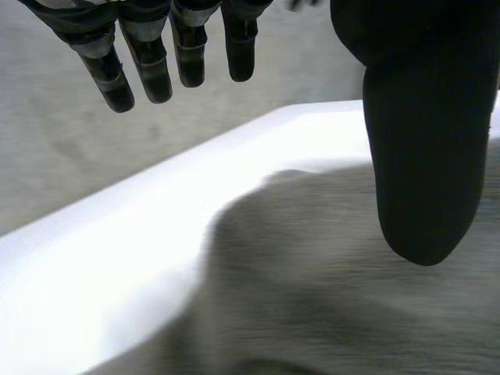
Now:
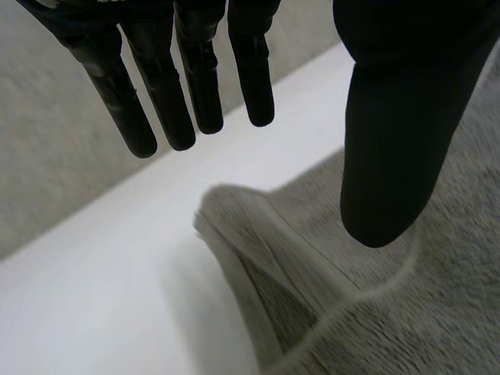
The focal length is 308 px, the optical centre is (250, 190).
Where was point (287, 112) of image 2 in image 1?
[143, 203]
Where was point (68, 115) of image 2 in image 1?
out of view
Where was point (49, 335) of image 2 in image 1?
out of view
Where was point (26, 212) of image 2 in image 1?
out of view
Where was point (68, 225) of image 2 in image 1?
out of view
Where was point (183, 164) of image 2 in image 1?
[17, 251]
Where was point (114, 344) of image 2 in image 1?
out of view
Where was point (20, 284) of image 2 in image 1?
out of view
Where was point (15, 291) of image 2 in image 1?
out of view
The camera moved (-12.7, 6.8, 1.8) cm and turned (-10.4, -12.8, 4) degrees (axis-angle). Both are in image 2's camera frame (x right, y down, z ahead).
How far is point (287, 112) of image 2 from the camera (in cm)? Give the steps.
Same point in image 1: (143, 203)
Lens distortion: small
With the camera's turn undone = (143, 203) rotated by (10.4, 12.8, -4) degrees = (215, 152)
Parallax in x = 215 − 287 = -72 px
Pixels from centre = 215 − 250 = -35 px
Depth = (focal length × move right − pixels from centre × move ahead) ÷ parallax = (308 × (-12.7) − (-35) × 1.8) ÷ (-72) = (-3911.6 − (-63)) ÷ (-72) = -3848.6 ÷ (-72) = 53.5 cm
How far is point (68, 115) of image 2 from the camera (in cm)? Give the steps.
Same point in image 1: out of view, so can't triangulate
Estimated depth ≈ 53.4 cm
